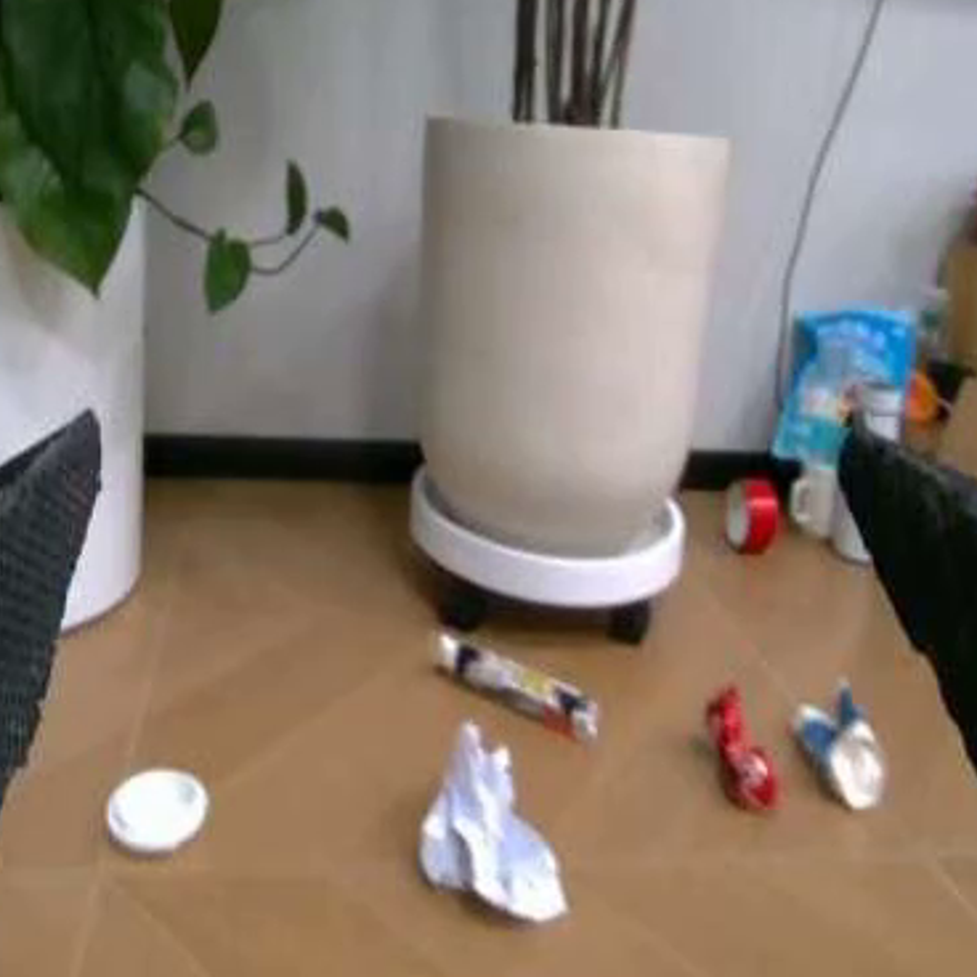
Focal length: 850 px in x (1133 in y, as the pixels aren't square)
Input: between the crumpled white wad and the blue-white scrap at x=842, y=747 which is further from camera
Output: blue-white scrap
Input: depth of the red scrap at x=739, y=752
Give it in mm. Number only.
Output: 914
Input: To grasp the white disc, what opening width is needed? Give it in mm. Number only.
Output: 99
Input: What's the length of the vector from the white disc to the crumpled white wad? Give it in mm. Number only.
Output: 316
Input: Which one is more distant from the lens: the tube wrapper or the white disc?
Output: tube wrapper
